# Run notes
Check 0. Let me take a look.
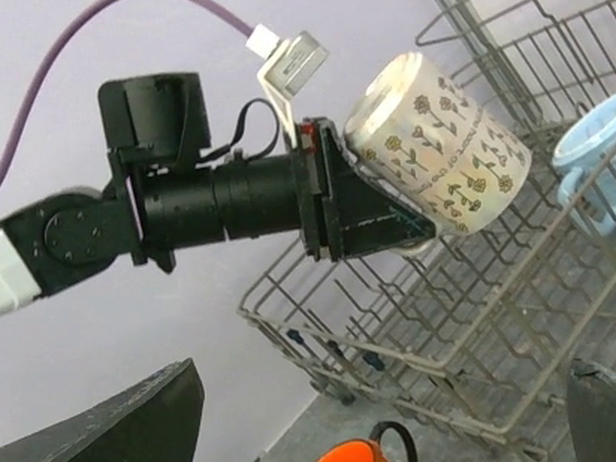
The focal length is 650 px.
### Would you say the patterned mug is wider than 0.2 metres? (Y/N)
N

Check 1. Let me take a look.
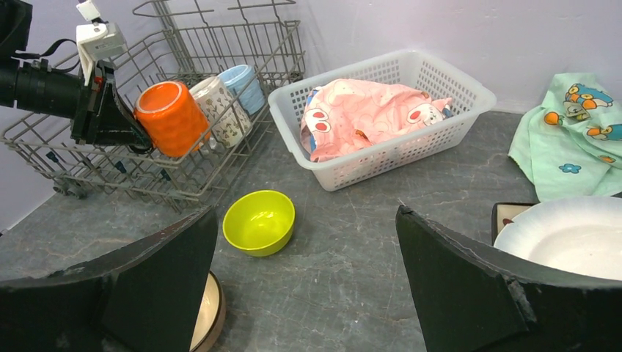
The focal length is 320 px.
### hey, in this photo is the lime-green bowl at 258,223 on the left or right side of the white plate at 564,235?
Left

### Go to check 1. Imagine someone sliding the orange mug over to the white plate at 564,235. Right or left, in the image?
Right

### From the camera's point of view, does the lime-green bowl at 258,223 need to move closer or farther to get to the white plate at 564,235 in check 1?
Closer

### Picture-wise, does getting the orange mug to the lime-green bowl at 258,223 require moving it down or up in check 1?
Down

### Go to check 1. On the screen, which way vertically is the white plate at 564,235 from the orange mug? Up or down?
Down

